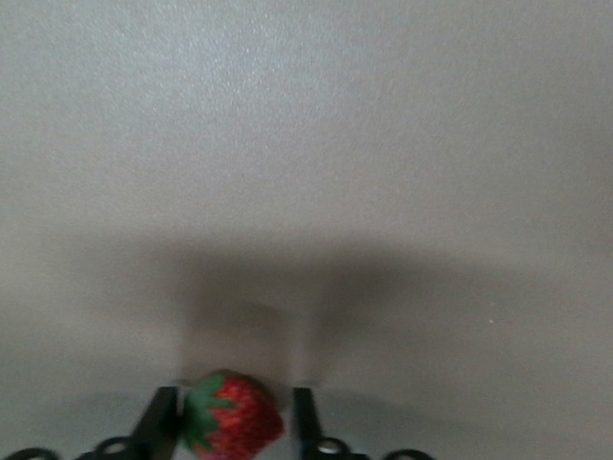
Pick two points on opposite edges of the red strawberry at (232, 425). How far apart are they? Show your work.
Physical span ~ 3.1 cm
Opposite edges: (199, 383), (255, 454)
Apparent span = sqrt((255 - 199)**2 + (454 - 383)**2) = 90 px
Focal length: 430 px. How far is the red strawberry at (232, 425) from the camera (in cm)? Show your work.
Distance from the camera = focal length * physical span / apparent span = 430 * 3.1 / 90 = 14.8 cm
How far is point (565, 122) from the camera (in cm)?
14.5
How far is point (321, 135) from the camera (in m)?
0.146
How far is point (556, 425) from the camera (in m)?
0.167
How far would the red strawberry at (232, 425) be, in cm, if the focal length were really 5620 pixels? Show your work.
Distance from the camera = focal length * physical span / apparent span = 5620 * 3.1 / 90 = 193.6 cm
